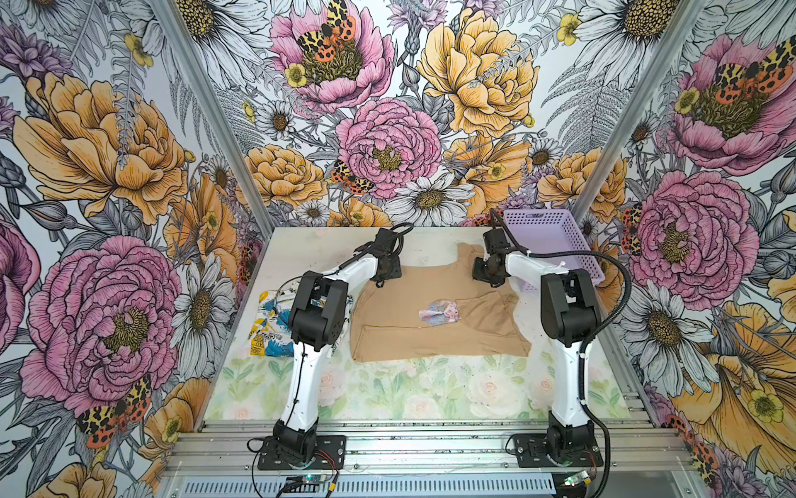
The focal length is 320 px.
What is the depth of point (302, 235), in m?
1.224
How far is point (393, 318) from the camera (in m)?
0.982
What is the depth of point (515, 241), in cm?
78.7
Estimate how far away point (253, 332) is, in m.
0.938
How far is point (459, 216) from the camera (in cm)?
124.3
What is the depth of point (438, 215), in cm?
123.5
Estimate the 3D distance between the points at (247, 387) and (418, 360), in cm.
47.5
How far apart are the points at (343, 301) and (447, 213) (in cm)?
73.3
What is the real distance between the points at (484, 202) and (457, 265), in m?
0.273
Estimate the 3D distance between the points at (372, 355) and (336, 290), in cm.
37.4
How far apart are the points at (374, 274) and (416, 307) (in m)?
0.284
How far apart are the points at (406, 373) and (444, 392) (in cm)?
11.5
